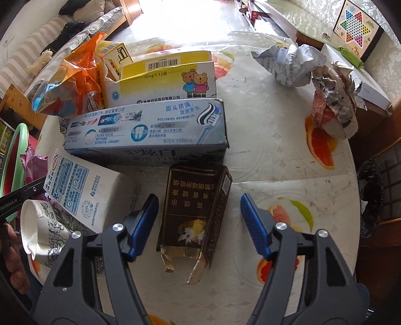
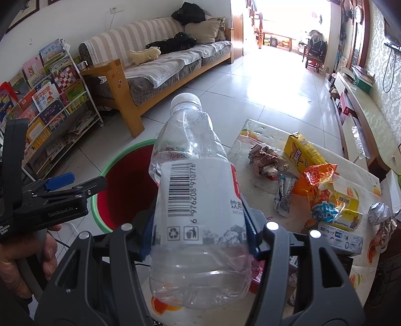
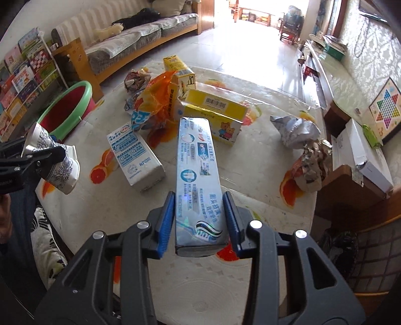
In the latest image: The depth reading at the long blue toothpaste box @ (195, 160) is 13.3cm.
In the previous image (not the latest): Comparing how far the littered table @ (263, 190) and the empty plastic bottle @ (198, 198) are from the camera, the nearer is the empty plastic bottle.
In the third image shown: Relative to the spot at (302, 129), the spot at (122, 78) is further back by 96.0cm.
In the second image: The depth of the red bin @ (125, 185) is 38.4cm.
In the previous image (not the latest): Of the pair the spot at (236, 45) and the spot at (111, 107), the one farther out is the spot at (236, 45).
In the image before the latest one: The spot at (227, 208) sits 7.7cm from the camera.
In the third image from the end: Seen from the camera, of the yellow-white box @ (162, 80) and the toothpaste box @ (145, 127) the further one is the yellow-white box.
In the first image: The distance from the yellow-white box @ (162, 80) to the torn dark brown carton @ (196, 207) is 11.9cm.
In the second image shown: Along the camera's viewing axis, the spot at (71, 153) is 107.5cm out.
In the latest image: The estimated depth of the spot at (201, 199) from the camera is 10.8cm.
